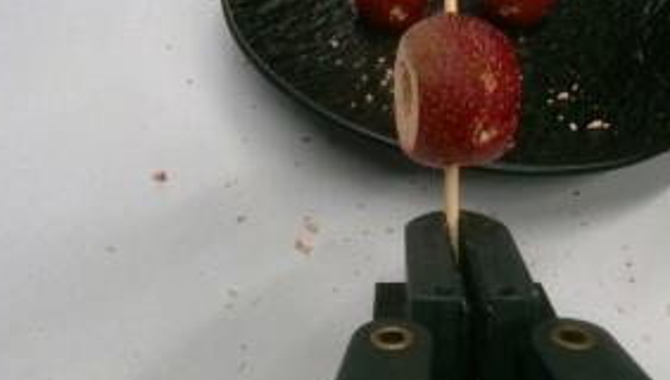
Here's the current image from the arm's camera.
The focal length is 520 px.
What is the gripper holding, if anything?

The gripper is holding a thin skewer with a round fruit on it.

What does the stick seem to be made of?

The stick seems to be made of wood or bamboo.

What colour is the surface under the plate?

White or pale grey

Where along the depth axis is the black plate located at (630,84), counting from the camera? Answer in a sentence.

The depth at the black plate located at (630,84) is 7.6 inches.

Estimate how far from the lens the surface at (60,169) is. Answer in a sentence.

Measured from the camera, the surface at (60,169) is 7.1 inches away.

